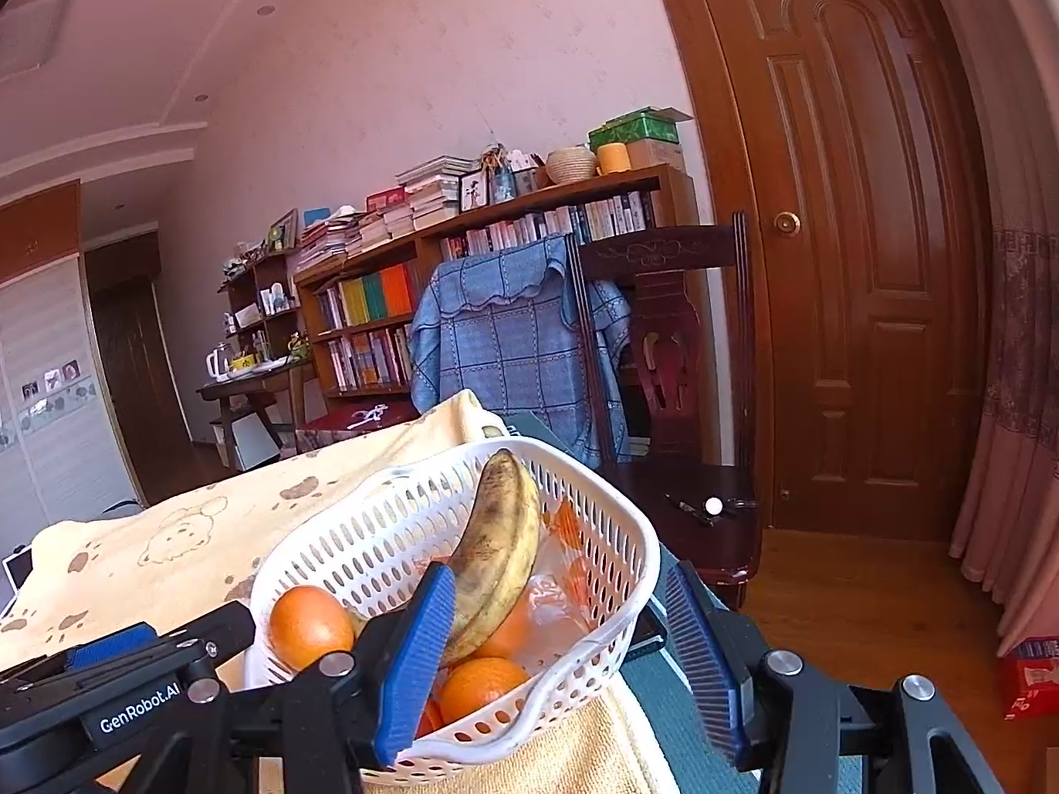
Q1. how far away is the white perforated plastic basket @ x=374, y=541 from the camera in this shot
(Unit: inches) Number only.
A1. 9.9

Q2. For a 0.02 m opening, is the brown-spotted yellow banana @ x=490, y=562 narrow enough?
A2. Nope.

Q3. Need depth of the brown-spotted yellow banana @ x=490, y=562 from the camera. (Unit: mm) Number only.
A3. 174

